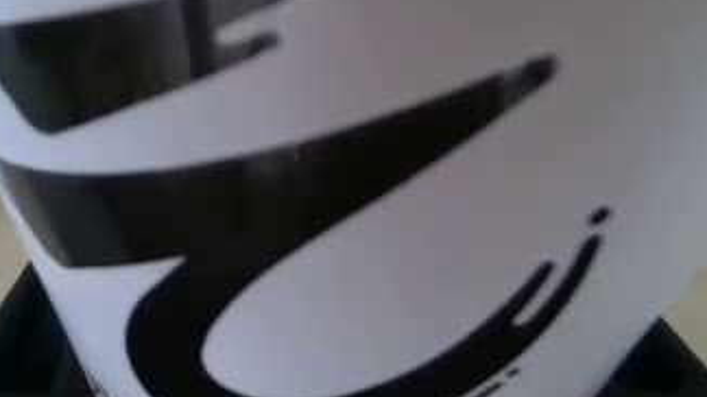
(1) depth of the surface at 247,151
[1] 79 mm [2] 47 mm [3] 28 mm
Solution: [2]
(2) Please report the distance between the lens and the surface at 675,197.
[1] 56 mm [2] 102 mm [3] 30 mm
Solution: [1]
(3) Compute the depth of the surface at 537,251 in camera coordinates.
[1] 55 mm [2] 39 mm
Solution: [1]
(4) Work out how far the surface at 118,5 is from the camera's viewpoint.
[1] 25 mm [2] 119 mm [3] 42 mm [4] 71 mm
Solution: [3]
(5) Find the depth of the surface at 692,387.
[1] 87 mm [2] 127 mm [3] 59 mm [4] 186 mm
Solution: [1]
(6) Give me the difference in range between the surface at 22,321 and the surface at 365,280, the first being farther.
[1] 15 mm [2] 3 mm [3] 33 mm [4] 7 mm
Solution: [3]
